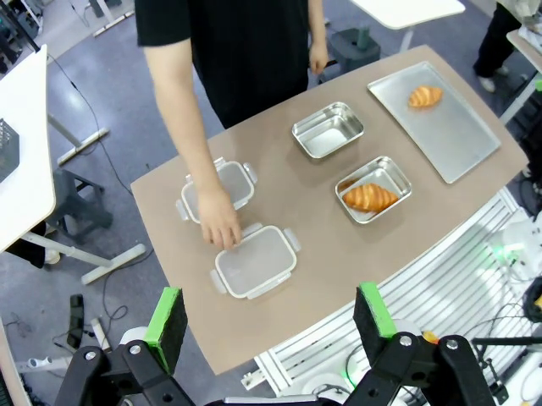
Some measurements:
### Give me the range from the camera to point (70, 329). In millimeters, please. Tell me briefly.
Roughly 1564 mm from the viewpoint.

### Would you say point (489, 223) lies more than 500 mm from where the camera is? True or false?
True.

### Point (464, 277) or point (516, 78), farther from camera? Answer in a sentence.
That would be point (516, 78).

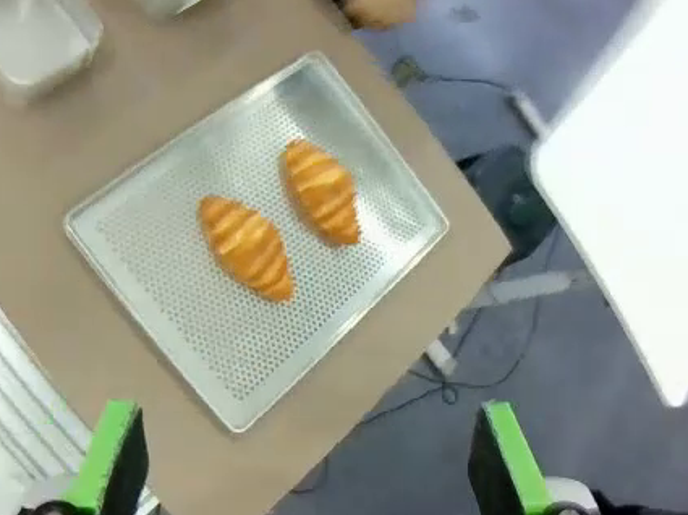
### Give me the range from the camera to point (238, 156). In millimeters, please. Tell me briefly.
Roughly 694 mm from the viewpoint.

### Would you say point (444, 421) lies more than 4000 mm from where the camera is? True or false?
False.

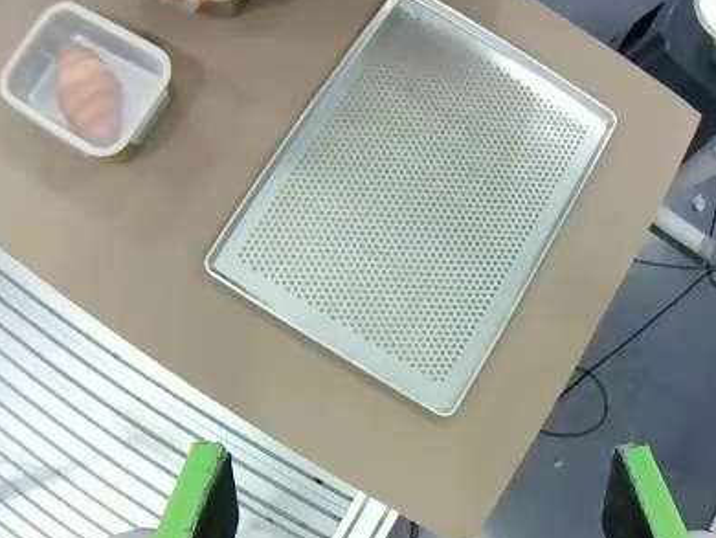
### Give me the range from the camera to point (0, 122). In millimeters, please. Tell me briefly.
Roughly 714 mm from the viewpoint.

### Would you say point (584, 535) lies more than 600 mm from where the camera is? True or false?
True.

